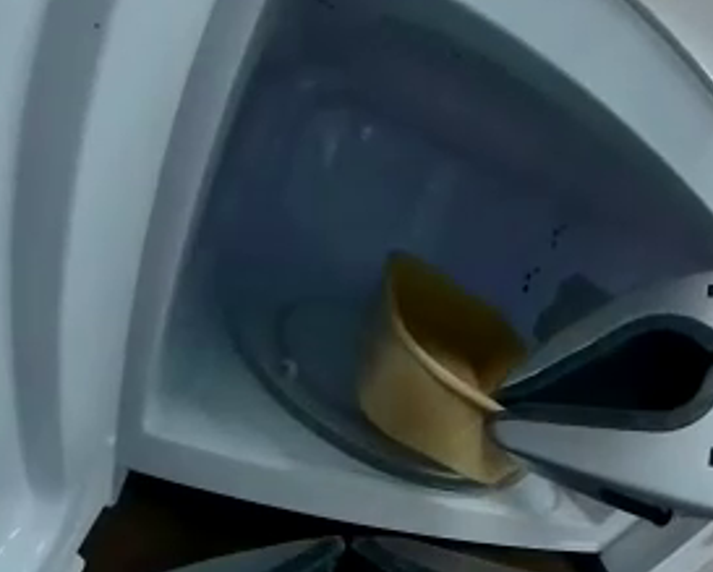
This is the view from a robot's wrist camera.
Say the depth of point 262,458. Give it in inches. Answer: 6.3in
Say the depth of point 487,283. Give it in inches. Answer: 15.0in
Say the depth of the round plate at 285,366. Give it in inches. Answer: 8.5in
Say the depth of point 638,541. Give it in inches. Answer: 8.0in
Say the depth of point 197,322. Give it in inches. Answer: 8.2in
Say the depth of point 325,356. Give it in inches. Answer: 9.8in
